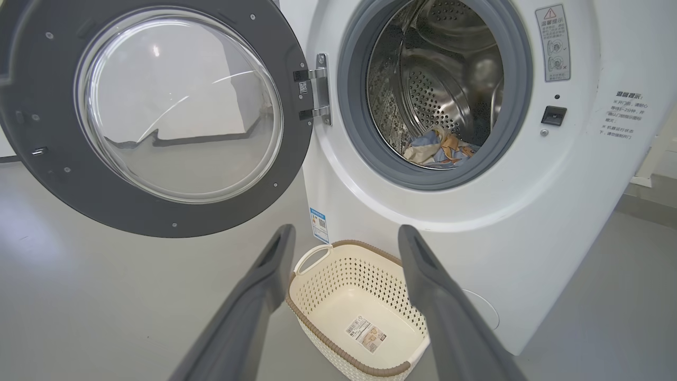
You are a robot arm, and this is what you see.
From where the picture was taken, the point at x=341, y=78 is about 48 cm away.
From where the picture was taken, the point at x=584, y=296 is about 57 cm away.
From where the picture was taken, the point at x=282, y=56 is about 44 cm away.
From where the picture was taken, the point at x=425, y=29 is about 62 cm away.
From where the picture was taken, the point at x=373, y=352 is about 50 cm away.
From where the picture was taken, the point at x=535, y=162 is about 33 cm away.
